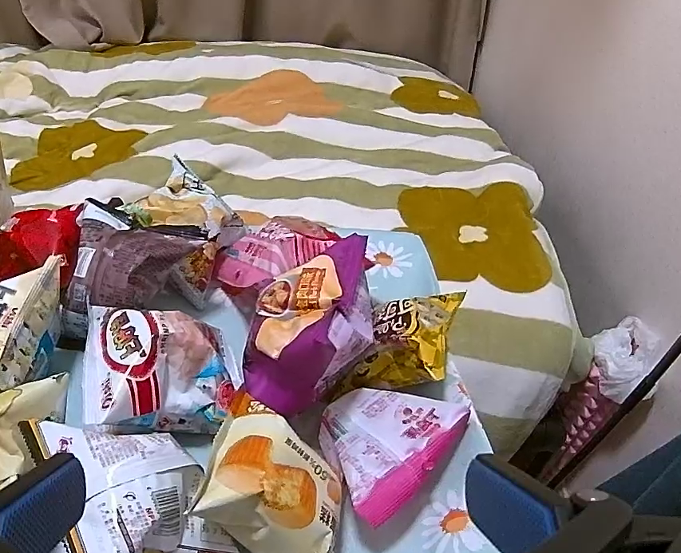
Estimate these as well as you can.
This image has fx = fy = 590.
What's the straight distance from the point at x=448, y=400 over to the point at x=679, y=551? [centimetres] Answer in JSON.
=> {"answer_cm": 35.6}
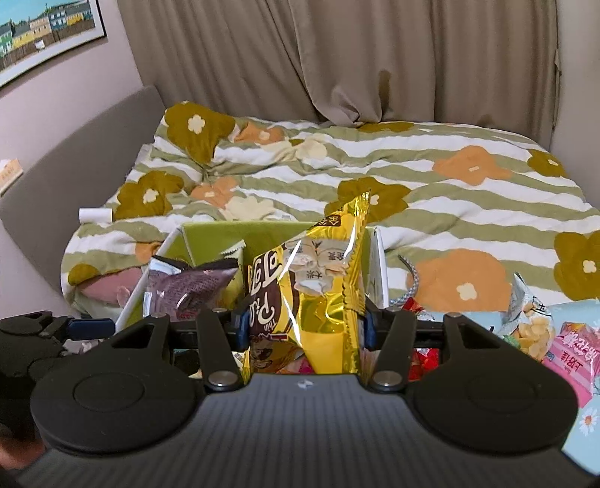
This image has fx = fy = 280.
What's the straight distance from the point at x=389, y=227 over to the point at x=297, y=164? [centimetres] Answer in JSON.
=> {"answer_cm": 44.3}
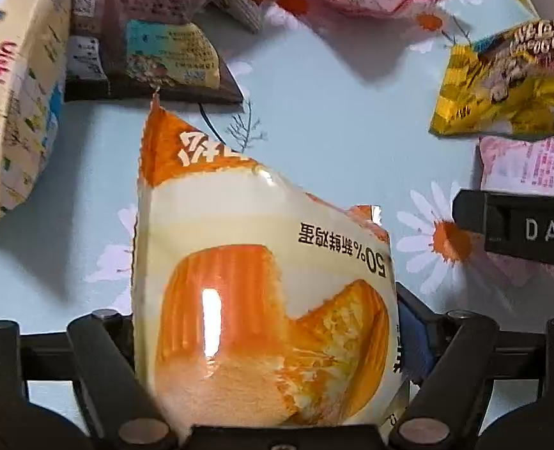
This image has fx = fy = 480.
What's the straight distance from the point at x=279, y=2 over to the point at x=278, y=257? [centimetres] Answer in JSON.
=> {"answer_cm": 24.1}
